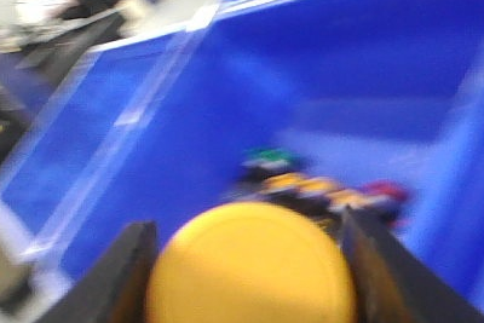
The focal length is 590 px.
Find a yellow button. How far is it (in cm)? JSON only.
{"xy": [251, 315], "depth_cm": 9.3}
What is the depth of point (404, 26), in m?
0.466
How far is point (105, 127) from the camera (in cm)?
113.8
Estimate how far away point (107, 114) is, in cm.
114.0
